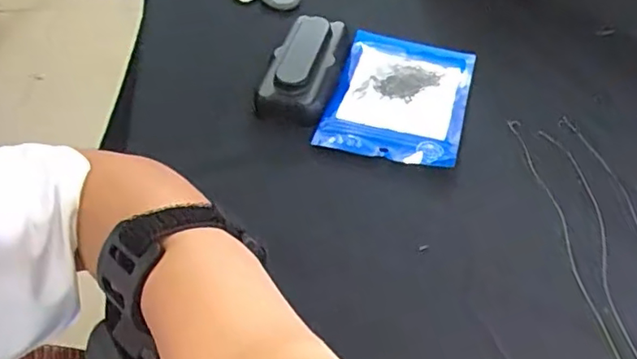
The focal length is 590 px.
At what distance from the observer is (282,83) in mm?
421

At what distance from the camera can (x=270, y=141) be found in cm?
42.8

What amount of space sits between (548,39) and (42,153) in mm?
373

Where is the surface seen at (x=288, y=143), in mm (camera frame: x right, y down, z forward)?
(-21, -26, 418)

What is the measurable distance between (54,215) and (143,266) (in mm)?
74

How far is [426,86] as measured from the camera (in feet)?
1.474

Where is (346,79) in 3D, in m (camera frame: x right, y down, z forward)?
(0.022, -0.077, 0.449)

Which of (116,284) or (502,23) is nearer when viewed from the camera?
(116,284)

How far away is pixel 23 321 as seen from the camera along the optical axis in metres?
0.273

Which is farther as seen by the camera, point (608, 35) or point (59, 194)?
point (608, 35)

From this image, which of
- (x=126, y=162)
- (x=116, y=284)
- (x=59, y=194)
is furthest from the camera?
(x=126, y=162)

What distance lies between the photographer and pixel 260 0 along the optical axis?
1.758 ft

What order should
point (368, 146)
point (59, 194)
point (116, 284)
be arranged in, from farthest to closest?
point (368, 146), point (59, 194), point (116, 284)

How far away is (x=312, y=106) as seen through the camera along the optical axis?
0.421 meters

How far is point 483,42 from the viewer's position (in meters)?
0.472

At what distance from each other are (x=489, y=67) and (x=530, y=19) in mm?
56

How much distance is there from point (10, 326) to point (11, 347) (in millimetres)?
13

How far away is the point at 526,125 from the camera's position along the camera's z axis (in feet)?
1.375

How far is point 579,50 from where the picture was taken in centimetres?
45.0

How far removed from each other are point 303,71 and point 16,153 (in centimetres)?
20.1

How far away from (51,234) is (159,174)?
6.5 cm

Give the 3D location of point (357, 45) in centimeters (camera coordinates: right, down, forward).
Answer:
(3.2, -10.8, 47.1)

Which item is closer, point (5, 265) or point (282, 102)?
point (5, 265)
